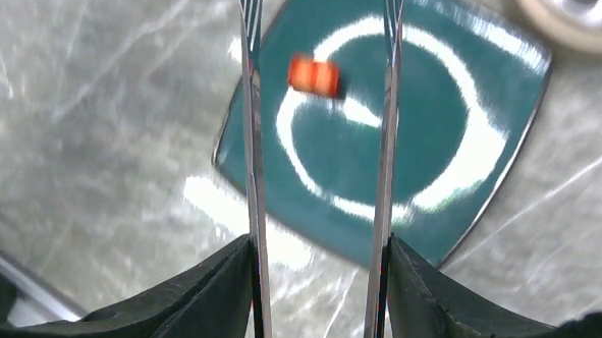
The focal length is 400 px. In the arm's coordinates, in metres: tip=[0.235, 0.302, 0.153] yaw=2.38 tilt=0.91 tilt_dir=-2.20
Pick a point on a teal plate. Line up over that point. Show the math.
Teal plate: at (474, 77)
Where the gripper would land: (358, 227)
Gap right in the image: about 0.075 m
Gap up in the image: about 0.098 m
Image right, in the arm's axes = (cos(yaw), sin(yaw)) = (cos(2.38), sin(2.38)) = (-0.724, 0.690)
Image up, in the arm's axes = (-sin(yaw), cos(yaw)) = (-0.690, -0.724)
Move = gap right * image right + gap up * image up = 0.075 * (-0.724, 0.690) + 0.098 * (-0.690, -0.724) = (-0.122, -0.019) m
Target = tip + move = (0.235, 0.302) + (-0.122, -0.019) = (0.113, 0.283) m
Length of the move = sqrt((-0.122)^2 + (-0.019)^2) = 0.123 m
Lined up to begin with (within 0.02 m)? 0.123 >= 0.02, so no
